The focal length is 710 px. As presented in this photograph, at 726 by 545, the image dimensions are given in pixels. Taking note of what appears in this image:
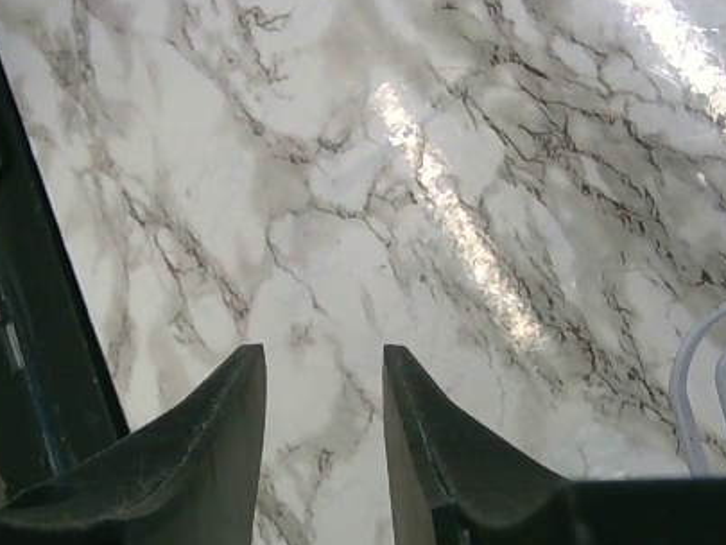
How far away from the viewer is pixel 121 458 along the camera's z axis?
8.9 centimetres

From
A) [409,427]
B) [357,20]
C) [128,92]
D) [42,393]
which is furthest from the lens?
[42,393]

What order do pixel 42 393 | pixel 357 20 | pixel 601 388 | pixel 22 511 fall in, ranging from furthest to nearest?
pixel 42 393 → pixel 357 20 → pixel 601 388 → pixel 22 511

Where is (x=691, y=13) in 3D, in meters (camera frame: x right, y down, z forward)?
(0.120, -0.095, 0.257)

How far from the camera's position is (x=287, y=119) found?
35.9 cm

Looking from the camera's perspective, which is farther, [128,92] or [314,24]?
[128,92]

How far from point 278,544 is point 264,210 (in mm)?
169

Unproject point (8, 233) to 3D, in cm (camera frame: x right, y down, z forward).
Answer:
(-25.1, -2.7, 49.0)

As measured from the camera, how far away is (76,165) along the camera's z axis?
45.4 cm

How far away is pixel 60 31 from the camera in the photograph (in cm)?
47.1

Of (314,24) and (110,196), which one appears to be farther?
(110,196)

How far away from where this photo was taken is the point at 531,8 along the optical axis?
0.290 m

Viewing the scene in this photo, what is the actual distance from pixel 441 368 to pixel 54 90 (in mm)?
337

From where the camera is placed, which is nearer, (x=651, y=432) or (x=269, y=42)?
(x=651, y=432)

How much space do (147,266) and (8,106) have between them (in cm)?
19.4

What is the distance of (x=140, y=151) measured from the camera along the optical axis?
1.377ft

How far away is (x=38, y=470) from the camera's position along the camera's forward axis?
461 mm

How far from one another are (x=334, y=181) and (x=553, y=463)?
0.161 meters

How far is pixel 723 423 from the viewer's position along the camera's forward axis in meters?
0.247

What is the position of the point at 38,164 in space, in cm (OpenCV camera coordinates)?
(-22.4, -7.5, 47.9)

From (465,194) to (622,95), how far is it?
7.4 centimetres

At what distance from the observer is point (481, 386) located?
29.7 cm

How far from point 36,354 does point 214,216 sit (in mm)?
183
